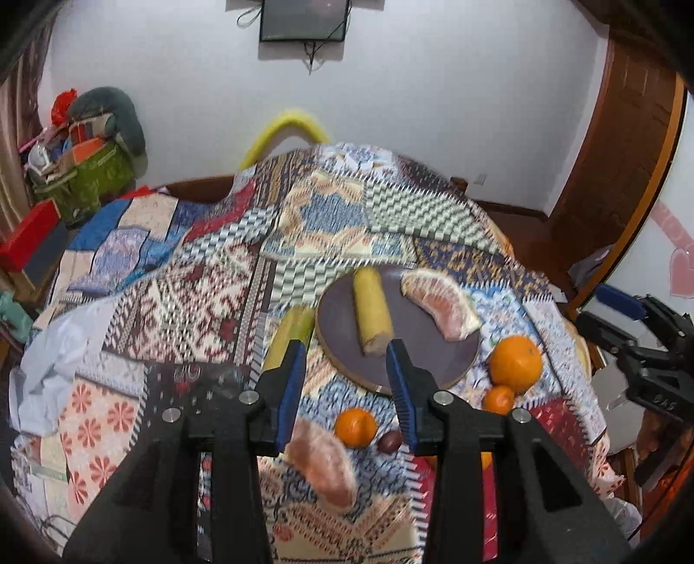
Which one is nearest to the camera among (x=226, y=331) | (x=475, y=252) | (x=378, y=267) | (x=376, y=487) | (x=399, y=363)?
(x=399, y=363)

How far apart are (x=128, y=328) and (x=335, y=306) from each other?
10.72 inches

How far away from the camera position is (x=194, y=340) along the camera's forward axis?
0.248 m

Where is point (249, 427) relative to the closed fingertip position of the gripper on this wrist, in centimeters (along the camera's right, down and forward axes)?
(-2.9, 0.9, -6.4)

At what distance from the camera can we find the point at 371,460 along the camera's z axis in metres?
0.192

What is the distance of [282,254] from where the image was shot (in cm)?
40.3

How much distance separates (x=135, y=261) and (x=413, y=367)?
0.786 m

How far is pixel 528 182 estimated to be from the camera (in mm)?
1637

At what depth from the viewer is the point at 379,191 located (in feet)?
1.783

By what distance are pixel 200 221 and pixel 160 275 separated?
0.247m

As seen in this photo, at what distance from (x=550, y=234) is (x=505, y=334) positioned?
2.113 m

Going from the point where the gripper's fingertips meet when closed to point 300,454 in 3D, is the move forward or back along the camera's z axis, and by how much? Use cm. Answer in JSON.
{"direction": "forward", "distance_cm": 4.9}

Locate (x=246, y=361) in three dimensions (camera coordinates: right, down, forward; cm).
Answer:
(-10.0, 8.1, 24.1)

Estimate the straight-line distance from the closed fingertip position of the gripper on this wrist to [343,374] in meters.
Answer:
0.137

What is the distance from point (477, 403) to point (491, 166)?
70.65 inches

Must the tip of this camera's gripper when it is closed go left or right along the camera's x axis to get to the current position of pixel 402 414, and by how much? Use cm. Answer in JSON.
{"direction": "right", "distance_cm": 1.8}

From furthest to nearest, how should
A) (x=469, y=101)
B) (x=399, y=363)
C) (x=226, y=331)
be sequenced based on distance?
(x=469, y=101) → (x=226, y=331) → (x=399, y=363)

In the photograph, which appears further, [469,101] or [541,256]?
[541,256]

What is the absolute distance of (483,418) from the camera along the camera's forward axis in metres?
0.067

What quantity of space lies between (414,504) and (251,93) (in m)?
1.509

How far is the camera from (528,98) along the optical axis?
1116 mm

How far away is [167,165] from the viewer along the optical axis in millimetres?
1181

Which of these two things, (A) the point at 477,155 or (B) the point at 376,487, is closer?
(B) the point at 376,487

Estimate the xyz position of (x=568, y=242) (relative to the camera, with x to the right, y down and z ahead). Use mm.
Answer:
(1745, -293, 1559)

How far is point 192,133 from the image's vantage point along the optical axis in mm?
1098

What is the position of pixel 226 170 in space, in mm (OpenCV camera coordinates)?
(-686, -617, 1311)

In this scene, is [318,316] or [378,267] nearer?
[318,316]
